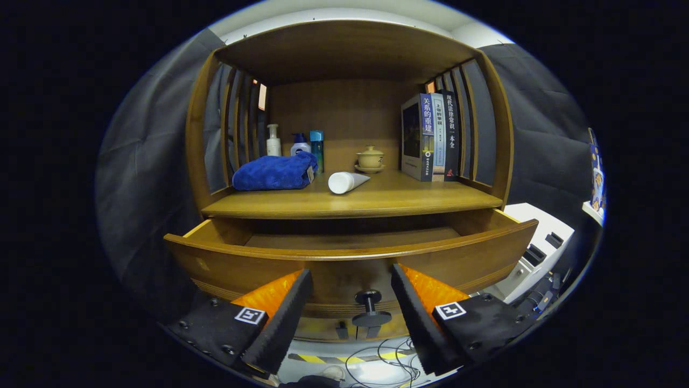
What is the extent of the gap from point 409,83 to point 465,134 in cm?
33.9

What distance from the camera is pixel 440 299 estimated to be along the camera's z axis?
0.081m

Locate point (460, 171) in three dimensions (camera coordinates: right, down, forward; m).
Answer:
(0.293, -0.089, 0.393)

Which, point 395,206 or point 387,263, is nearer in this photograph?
point 387,263

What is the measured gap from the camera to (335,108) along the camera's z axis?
530 mm

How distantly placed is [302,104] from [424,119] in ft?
1.370

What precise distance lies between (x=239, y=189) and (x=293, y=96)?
430 millimetres

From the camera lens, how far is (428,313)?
0.225 ft

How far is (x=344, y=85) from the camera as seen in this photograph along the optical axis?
19.50 inches

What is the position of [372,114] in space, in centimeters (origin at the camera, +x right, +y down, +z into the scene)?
(8.1, -34.4, 54.2)

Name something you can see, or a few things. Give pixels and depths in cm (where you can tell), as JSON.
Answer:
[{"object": "white box", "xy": [538, 245]}, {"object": "countertop", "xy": [377, 202], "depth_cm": 27.2}, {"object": "dark round knob", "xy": [370, 309]}, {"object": "saucer", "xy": [370, 170], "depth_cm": 52.2}, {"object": "folded blue towel", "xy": [274, 172], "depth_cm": 35.0}, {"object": "white tube", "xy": [346, 182], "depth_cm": 31.6}]

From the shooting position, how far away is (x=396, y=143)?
22.99 inches

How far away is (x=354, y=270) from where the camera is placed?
148 mm

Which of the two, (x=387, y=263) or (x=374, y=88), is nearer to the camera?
(x=387, y=263)

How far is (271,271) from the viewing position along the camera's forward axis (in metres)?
0.149

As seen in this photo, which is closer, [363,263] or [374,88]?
[363,263]

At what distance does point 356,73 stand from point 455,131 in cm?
38.2

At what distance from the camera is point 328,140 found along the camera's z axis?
1.891 feet
